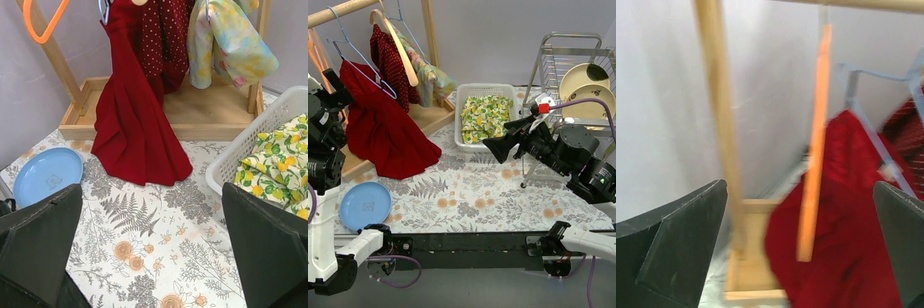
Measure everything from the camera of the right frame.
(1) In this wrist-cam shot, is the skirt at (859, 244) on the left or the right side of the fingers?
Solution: right
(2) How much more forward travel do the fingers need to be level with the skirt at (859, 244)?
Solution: 7.8 centimetres
